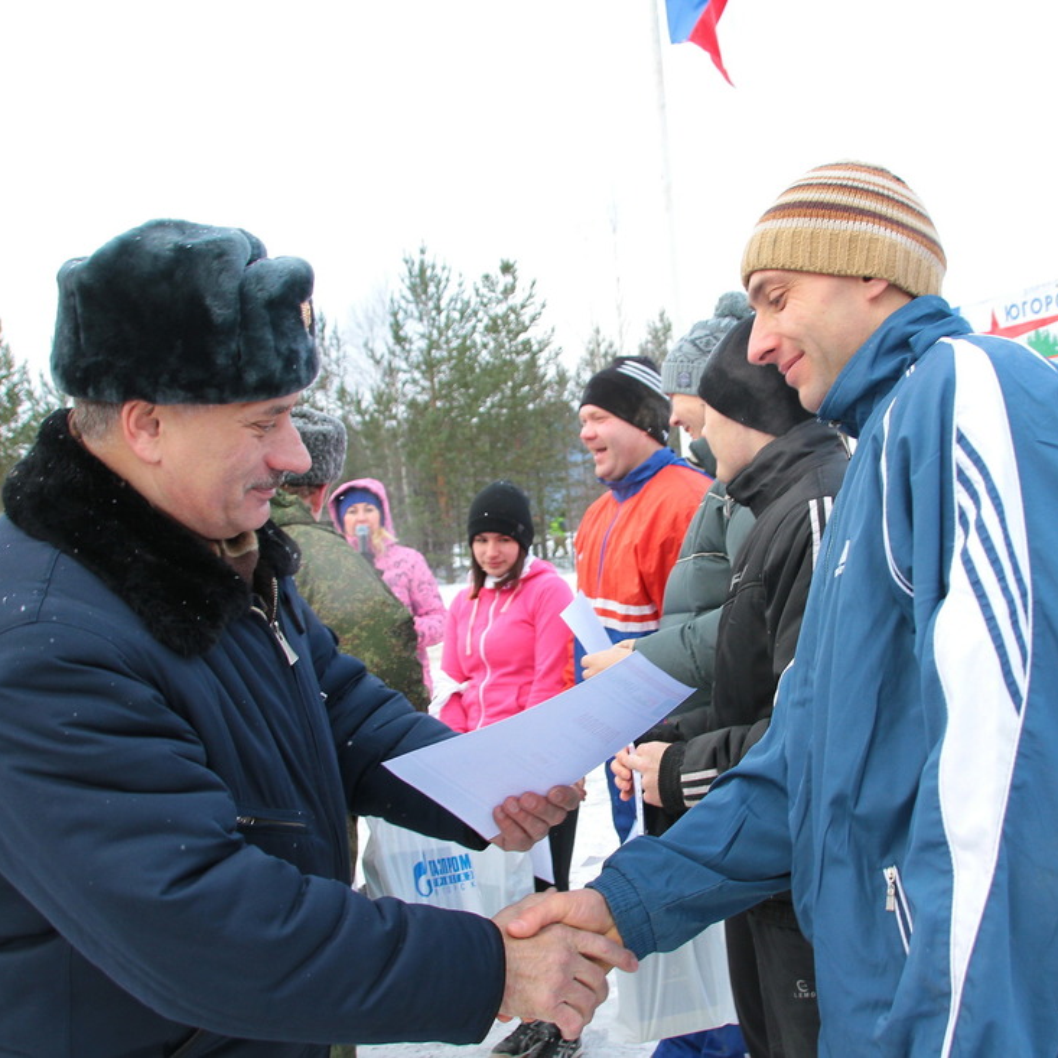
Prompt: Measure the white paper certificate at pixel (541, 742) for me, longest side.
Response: Looks like 326 mm.

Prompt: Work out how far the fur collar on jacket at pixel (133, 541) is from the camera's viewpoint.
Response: 1135 mm, roughly.

